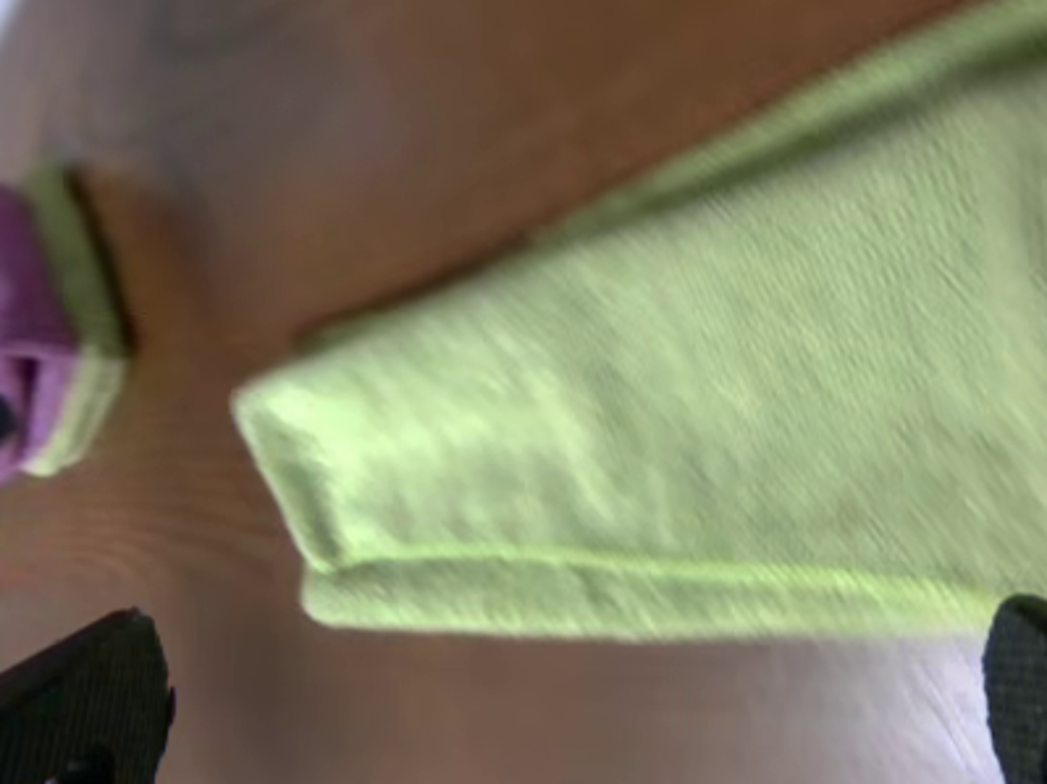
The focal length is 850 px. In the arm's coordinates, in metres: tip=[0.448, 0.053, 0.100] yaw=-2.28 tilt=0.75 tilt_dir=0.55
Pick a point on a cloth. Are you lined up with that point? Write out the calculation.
Cloth: pixel (830, 389)
Where the gripper would land if it went straight down: (884, 466)
Gap right in the image ≈ -0.012 m
Gap up in the image ≈ 0.013 m
Image right, in the arm's axes = (cos(yaw), sin(yaw)) = (cos(-2.28), sin(-2.28)) = (-0.651, -0.759)
Image up, in the arm's axes = (-sin(yaw), cos(yaw)) = (0.759, -0.651)
Move = gap right × image right + gap up × image up = -0.012 × (-0.651, -0.759) + 0.013 × (0.759, -0.651) = (0.018, 0.001) m
New position = tip + move = (0.448, 0.053) + (0.018, 0.001) = (0.466, 0.054) m
Length of the move = √(0.018² + 0.001²) = 0.018 m
Lined up (within 0.02 m)? 0.018 < 0.02, so yes
